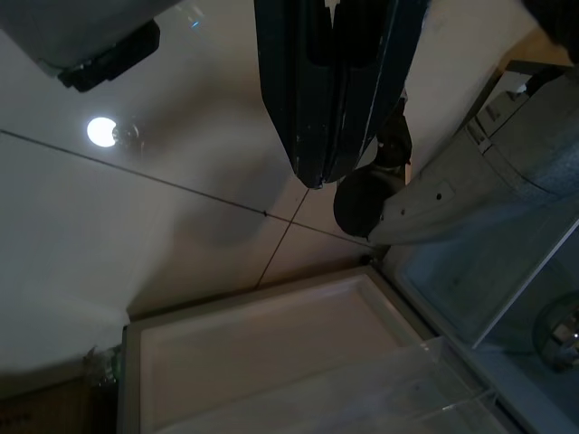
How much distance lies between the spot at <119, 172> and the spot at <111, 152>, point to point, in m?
0.032 meters.

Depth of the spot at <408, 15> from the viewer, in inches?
2.5 inches.

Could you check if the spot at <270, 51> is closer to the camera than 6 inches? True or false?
True.

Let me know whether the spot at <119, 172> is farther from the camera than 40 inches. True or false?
False.

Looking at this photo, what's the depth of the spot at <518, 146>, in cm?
24.5 centimeters.

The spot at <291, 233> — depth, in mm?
734 millimeters.

